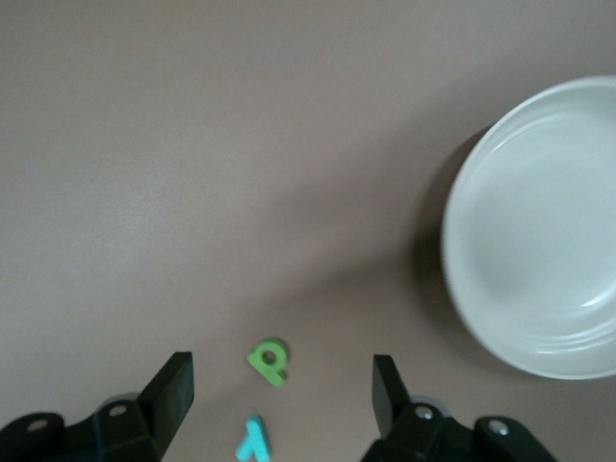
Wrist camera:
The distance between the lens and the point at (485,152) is 247 mm.
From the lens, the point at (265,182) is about 259 mm away.
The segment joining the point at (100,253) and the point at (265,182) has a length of 127 mm.
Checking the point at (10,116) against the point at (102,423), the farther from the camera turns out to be the point at (10,116).
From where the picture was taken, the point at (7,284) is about 263 mm away.
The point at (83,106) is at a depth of 250 mm.
